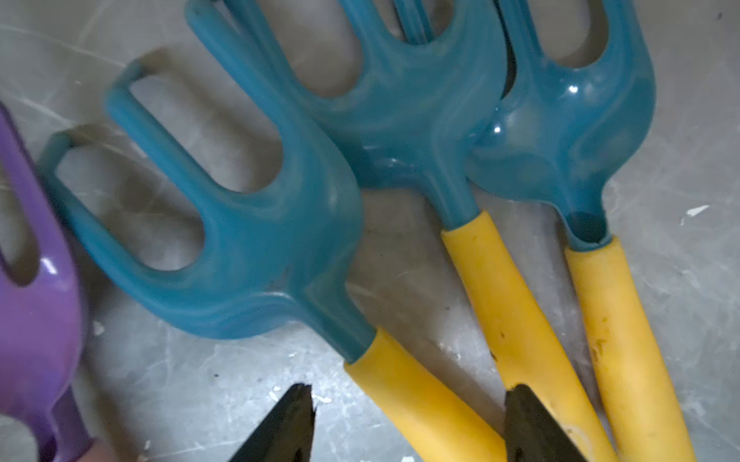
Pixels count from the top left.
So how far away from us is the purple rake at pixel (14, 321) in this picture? roughly 12.0 centimeters
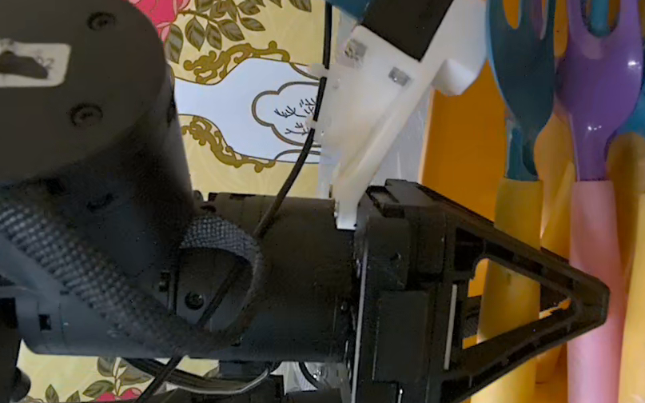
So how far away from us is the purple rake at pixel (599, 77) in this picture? roughly 20.3 centimeters
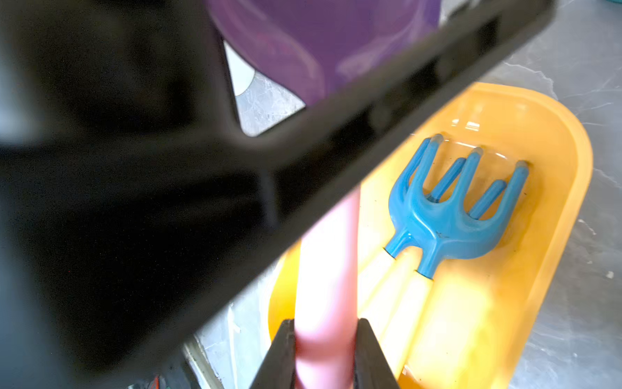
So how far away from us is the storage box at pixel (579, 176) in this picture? roughly 12.4 centimeters
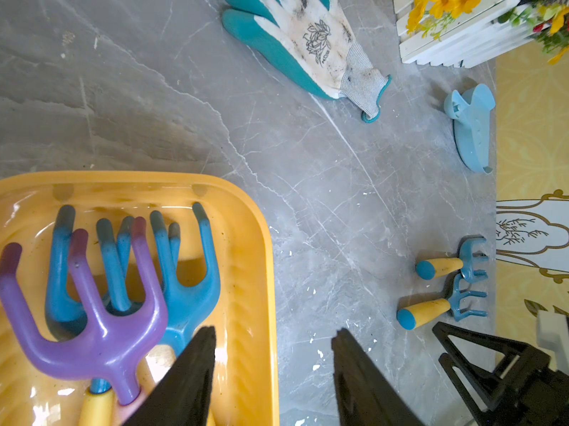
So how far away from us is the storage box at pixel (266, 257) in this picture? roughly 16.7 centimeters
